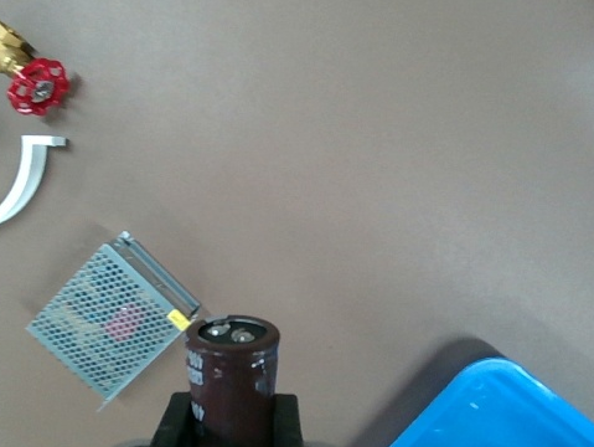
Distance (the spot at pixel (287, 134), the spot at pixel (192, 440)) (cm): 30.8
the spot at pixel (52, 338)–the spot at pixel (238, 282) distance (cm): 17.2
the spot at pixel (51, 333) vs the spot at pixel (192, 440) closest: spot at pixel (192, 440)
camera depth of the spot at pixel (161, 157) (cm): 41.8
lens-to-spot at pixel (287, 134) distance (cm): 41.9
depth reading for the spot at pixel (127, 268) (cm): 39.3
